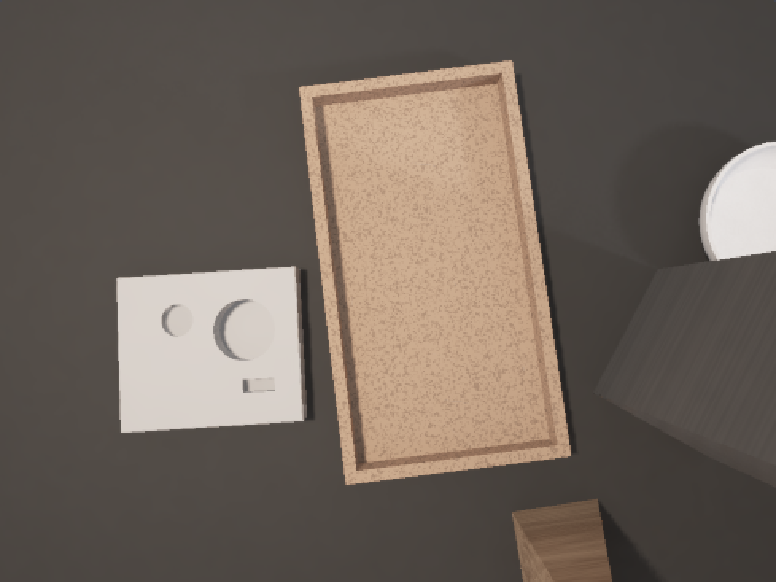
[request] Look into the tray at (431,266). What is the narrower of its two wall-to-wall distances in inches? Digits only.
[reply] 3.5
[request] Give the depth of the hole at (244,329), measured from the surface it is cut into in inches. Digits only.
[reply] 0.4
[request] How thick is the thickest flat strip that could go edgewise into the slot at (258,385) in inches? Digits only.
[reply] 0.2
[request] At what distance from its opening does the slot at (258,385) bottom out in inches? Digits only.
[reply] 0.2
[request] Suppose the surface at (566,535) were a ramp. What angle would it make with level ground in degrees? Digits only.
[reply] 90
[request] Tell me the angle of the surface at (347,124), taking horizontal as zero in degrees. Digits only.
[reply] 0
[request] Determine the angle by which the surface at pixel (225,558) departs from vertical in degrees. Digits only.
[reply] 90
